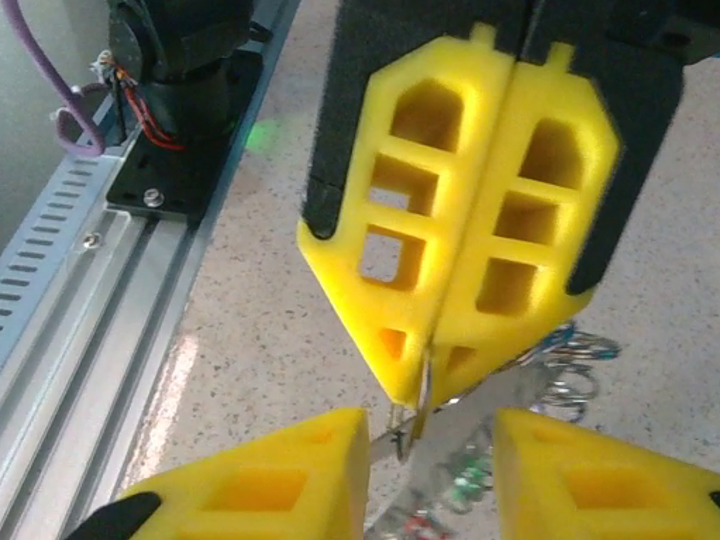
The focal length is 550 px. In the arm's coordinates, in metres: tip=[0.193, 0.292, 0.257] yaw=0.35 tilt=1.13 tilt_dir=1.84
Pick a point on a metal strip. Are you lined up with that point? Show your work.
Metal strip: pixel (48, 456)
Going straight down, the gripper lands: below the image
Gap right in the image ≈ -0.173 m
Gap up in the image ≈ 0.058 m
Image right, in the arm's axes = (cos(yaw), sin(yaw)) = (cos(0.35), sin(0.35)) = (0.939, 0.343)
Image up, in the arm's axes = (-sin(yaw), cos(yaw)) = (-0.343, 0.939)
Move = gap right × image right + gap up × image up = -0.173 × (0.939, 0.343) + 0.058 × (-0.343, 0.939) = (-0.182, -0.005) m
Target = tip + move = (0.193, 0.292) + (-0.182, -0.005) = (0.011, 0.287) m
Distance to move = √((-0.182)² + (-0.005)²) = 0.182 m
Lined up (within 0.02 m)? 0.182 ≥ 0.02, so no
